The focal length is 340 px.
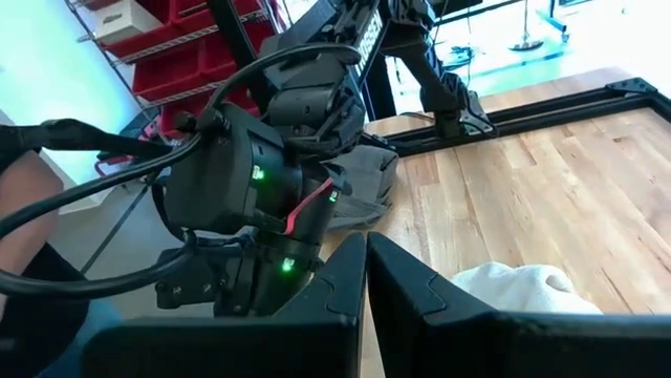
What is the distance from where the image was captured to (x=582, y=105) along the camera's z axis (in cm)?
70.7

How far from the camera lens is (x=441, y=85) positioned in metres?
0.59

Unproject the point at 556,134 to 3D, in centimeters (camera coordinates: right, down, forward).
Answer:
(44.3, -11.2, 67.7)

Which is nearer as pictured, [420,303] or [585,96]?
[420,303]

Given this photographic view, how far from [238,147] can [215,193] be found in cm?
3.0

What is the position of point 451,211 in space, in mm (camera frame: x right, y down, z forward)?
(207, 38, 608)

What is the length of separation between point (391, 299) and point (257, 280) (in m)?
0.19

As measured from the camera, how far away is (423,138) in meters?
0.79

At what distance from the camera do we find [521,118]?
741 millimetres

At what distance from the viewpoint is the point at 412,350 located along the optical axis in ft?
0.21

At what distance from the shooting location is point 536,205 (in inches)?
22.19

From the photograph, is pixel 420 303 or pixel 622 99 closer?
pixel 420 303

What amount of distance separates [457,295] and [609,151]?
2.359ft

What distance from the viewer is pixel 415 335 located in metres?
0.06

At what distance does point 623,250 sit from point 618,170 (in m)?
0.17

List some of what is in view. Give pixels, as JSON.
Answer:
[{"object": "white towel", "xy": [525, 284]}]

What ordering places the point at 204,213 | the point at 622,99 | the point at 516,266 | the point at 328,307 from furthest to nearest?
the point at 622,99
the point at 516,266
the point at 204,213
the point at 328,307

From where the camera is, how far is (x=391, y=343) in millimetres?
77
